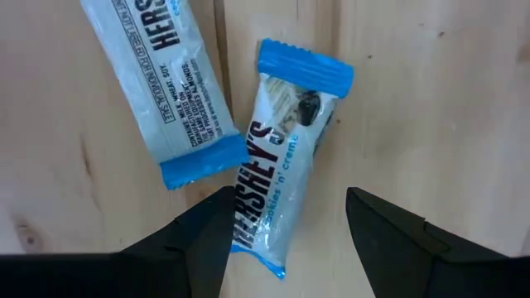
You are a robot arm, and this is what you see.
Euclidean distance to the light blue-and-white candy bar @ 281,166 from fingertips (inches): 0.7
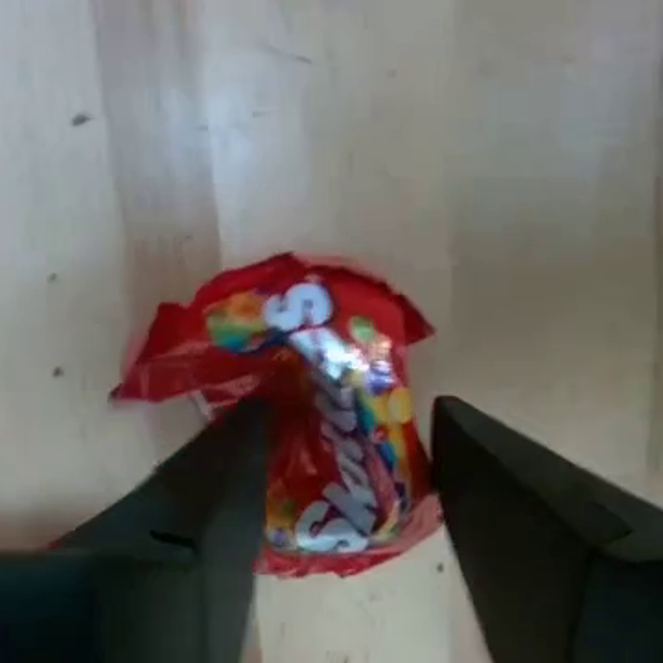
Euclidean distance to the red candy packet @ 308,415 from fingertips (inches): 0.6
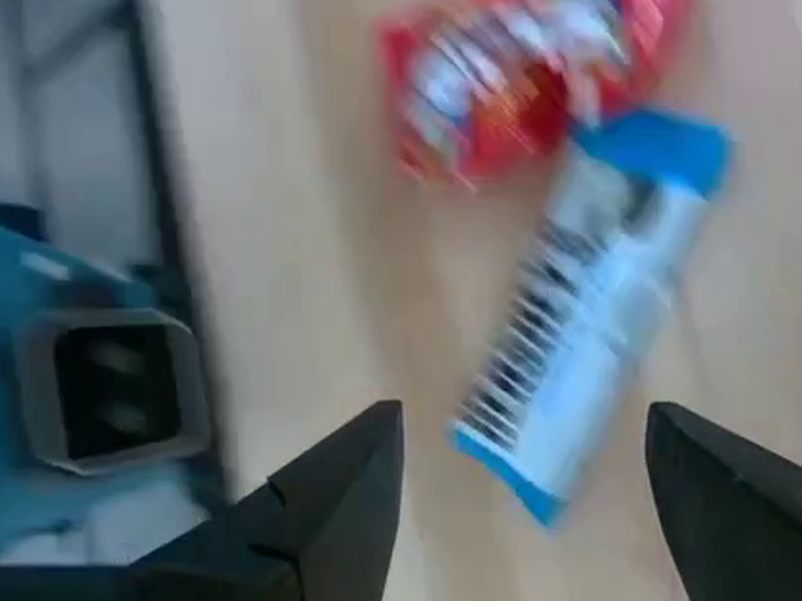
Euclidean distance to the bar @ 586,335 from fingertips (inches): 1.3
